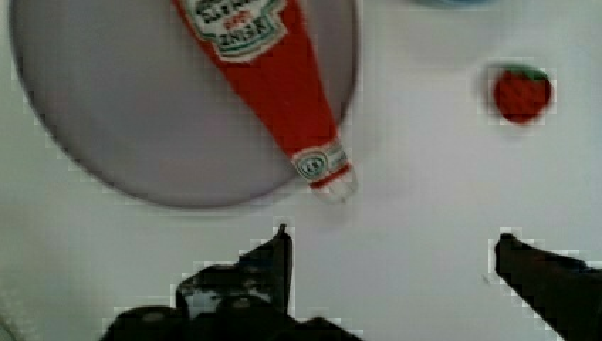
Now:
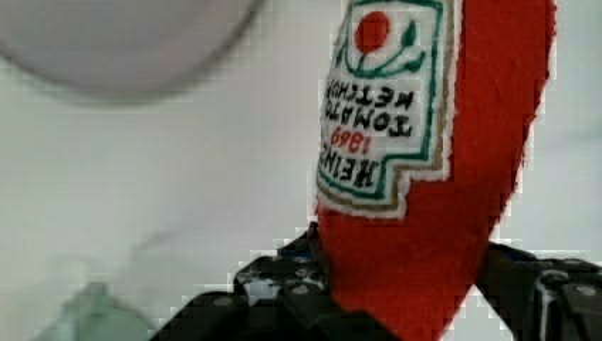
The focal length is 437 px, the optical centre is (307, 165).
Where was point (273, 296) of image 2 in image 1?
on the gripper
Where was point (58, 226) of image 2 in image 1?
out of view
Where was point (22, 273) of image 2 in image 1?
out of view
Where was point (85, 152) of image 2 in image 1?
out of view
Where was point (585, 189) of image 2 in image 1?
[433, 71]
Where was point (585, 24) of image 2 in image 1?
out of view
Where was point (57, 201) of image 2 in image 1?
out of view
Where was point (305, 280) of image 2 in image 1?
on the gripper
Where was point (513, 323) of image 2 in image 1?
on the gripper
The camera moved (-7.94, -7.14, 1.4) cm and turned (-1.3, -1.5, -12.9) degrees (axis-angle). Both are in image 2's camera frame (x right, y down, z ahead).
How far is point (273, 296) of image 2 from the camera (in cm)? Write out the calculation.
In image 1: it moves with the camera, so can't triangulate
Depth ~ 11.1 cm
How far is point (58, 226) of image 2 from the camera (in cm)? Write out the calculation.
In image 1: out of view, so can't triangulate
Depth ~ 30.9 cm
